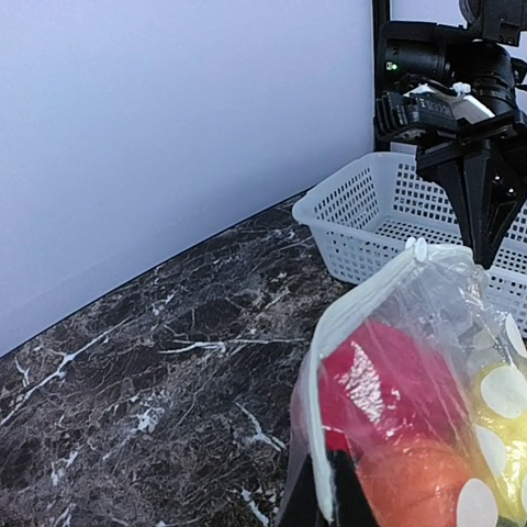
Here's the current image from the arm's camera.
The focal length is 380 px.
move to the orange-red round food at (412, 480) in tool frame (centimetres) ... right by 3.2; down by 3.4; forward by 1.6
